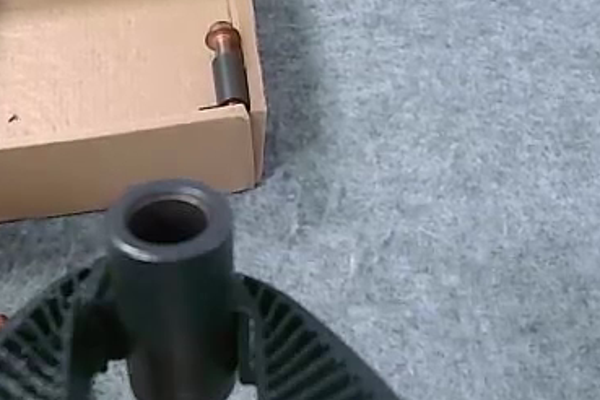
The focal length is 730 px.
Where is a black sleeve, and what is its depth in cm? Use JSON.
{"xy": [174, 293], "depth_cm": 11.5}
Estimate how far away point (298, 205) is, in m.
0.379
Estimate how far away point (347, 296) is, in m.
0.349
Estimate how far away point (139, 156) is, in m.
0.351
